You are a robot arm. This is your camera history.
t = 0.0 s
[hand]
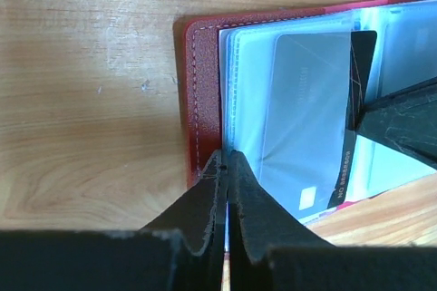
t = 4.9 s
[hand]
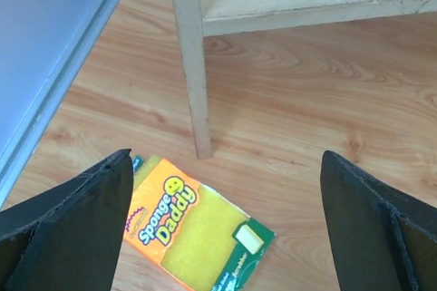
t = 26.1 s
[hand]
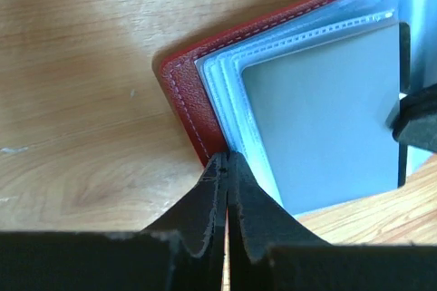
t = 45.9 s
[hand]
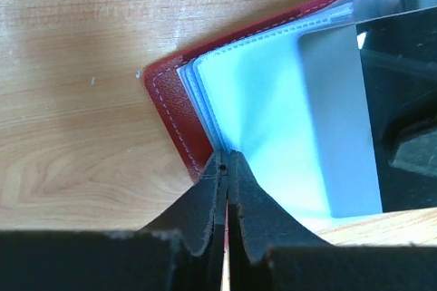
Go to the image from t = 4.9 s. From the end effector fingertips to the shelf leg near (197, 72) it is 4.8 inches.
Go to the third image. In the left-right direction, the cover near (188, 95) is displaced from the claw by 0.5 inches to the left.
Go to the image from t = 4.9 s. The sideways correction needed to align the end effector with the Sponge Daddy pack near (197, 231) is 1.0 inches to the left.
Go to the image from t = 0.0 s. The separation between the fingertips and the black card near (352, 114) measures 2.5 inches.
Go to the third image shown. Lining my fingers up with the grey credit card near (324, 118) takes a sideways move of 1.4 inches to the right.
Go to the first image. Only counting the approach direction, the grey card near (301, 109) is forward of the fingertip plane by 0.8 inches.
